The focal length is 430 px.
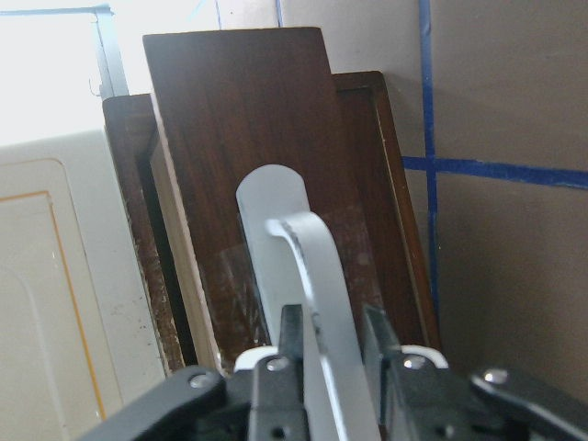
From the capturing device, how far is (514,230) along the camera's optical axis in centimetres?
25.6

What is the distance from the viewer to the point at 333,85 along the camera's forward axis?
0.194 meters

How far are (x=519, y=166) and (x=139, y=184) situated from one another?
22.5 cm

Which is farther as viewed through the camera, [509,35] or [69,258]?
[69,258]

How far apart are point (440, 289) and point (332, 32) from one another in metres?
0.241

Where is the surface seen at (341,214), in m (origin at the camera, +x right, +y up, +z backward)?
(0.017, 0.002, -0.189)

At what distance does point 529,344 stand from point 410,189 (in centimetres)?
13.4

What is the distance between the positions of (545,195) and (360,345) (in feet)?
0.485

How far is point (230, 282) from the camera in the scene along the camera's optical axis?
16.8cm

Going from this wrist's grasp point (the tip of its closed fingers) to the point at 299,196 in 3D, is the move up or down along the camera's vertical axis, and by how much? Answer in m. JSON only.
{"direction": "up", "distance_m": 0.048}

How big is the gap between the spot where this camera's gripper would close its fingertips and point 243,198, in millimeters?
59

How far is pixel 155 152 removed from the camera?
0.268 metres

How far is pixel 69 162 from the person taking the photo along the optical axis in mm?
258

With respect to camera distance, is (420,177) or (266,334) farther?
(420,177)

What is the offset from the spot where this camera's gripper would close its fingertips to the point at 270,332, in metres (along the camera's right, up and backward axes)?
(-0.024, -0.006, -0.010)

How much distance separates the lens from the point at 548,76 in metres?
0.216

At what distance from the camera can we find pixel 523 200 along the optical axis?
246 millimetres

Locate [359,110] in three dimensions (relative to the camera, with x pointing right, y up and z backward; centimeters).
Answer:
(4.4, 8.2, -32.5)

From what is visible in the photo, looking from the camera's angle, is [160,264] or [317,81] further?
[160,264]

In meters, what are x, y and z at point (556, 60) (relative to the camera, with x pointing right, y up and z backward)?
(0.125, 0.078, -0.210)

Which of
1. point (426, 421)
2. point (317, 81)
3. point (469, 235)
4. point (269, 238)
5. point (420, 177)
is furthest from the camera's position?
point (420, 177)

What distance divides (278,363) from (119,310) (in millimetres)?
185

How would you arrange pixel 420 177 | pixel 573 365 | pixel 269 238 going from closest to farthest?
pixel 269 238 < pixel 573 365 < pixel 420 177

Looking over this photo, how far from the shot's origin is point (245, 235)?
0.170m

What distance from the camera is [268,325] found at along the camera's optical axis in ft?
0.558

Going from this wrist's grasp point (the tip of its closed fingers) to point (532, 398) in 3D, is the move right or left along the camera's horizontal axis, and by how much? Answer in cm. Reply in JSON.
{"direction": "right", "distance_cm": 4.0}

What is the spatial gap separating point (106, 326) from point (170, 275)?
48 mm
